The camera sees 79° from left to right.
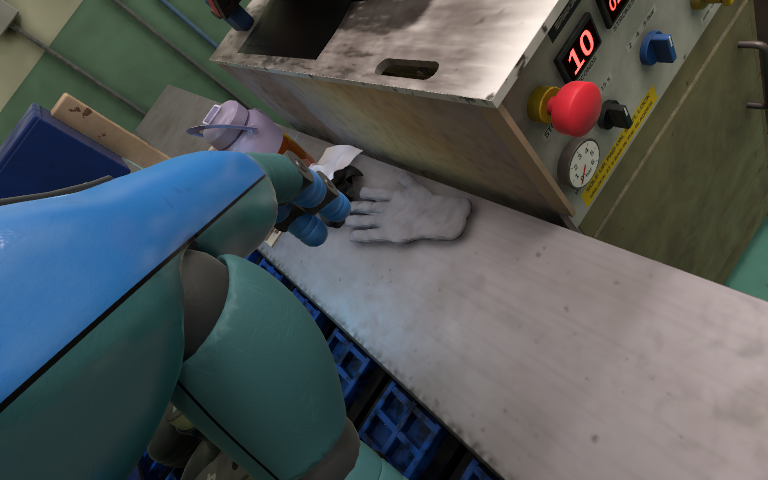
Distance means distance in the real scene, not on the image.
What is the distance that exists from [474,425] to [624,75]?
0.407 m

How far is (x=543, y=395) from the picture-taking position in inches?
17.38

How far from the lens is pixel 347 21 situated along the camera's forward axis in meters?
0.618

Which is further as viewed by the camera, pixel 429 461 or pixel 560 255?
pixel 429 461

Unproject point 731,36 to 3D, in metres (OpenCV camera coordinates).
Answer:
(0.463, -0.271, 0.623)

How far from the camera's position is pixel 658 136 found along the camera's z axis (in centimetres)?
60.4

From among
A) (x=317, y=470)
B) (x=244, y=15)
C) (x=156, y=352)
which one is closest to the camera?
(x=156, y=352)

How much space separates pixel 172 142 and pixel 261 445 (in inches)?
64.51

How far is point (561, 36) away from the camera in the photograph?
432 mm

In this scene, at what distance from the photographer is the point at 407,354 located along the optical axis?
0.560 meters

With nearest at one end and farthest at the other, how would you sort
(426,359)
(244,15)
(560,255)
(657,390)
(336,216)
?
(336,216) < (657,390) < (560,255) < (426,359) < (244,15)

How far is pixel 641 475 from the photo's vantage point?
0.368m

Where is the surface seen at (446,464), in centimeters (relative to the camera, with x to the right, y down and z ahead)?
(7.1, 25.5, 53.2)

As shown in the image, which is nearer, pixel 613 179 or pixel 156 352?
pixel 156 352

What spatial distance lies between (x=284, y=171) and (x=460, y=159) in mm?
433

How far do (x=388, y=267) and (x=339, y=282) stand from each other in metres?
0.091

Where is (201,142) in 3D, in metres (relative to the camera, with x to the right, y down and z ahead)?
(-0.532, -0.284, 1.362)

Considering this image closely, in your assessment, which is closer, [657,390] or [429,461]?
[657,390]

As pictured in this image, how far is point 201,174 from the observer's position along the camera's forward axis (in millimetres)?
103

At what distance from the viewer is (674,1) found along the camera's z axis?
1.701 feet

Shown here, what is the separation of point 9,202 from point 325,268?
26.16 inches

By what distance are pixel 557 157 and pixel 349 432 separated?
0.449 m

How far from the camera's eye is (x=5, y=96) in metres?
1.725
